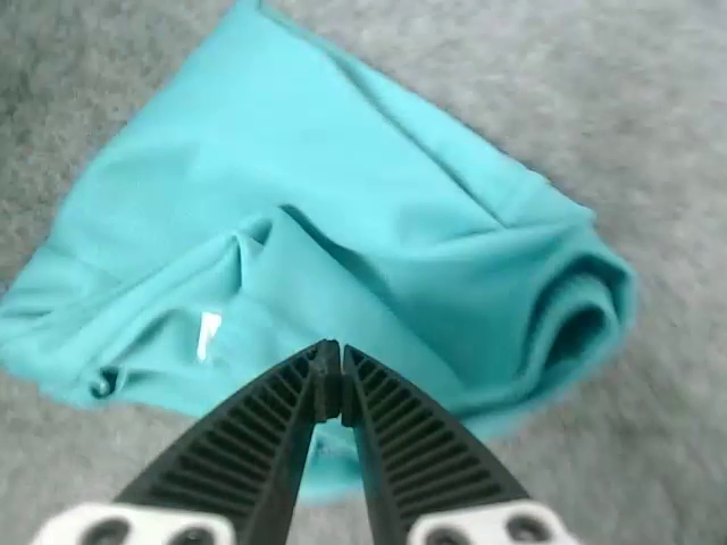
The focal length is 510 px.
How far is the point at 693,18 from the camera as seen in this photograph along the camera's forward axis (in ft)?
0.68

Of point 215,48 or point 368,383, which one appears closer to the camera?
point 368,383

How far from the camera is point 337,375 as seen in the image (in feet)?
0.40

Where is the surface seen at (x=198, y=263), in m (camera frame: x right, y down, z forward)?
(-0.056, -0.003, 0.162)

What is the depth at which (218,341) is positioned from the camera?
0.526ft

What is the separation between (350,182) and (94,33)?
10.3cm

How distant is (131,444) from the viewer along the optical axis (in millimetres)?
181

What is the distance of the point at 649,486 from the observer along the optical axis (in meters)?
0.20

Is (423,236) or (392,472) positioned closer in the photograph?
(392,472)

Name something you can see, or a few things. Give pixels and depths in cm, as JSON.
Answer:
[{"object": "teal shirt", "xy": [375, 251], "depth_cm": 17.5}]

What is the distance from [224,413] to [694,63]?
22.2cm

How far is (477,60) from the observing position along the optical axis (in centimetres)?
19.5

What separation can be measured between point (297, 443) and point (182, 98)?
0.13m

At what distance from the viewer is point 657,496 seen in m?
0.21

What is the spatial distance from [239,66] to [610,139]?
14.4cm

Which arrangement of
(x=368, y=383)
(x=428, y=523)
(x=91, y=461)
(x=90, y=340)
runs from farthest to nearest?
(x=91, y=461) > (x=90, y=340) > (x=368, y=383) > (x=428, y=523)

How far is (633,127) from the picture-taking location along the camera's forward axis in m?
0.20

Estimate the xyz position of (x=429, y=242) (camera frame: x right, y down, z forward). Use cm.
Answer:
(1.9, -1.1, 17.8)
